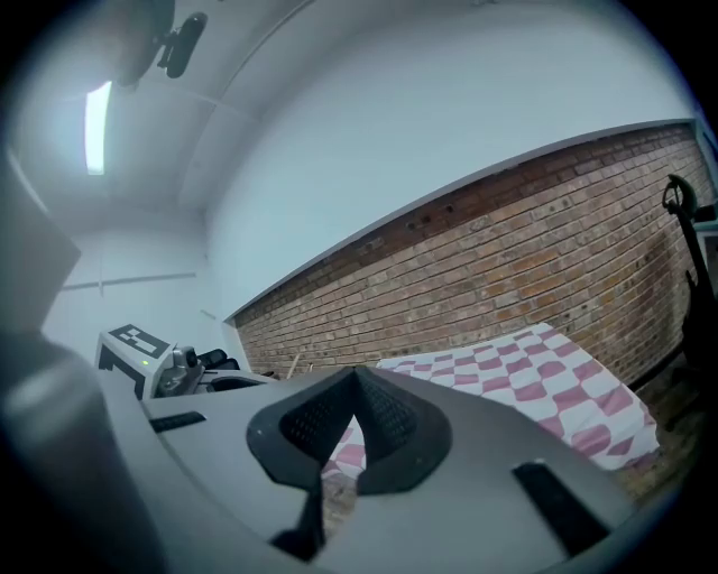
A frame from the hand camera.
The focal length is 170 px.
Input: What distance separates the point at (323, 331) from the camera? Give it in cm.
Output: 111.1cm
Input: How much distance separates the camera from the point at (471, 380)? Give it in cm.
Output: 45.3cm
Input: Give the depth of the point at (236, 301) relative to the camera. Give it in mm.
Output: 1491mm
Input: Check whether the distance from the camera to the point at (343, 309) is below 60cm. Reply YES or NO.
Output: NO
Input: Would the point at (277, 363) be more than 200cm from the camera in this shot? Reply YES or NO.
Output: NO
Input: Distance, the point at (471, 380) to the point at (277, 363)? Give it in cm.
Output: 161.3cm
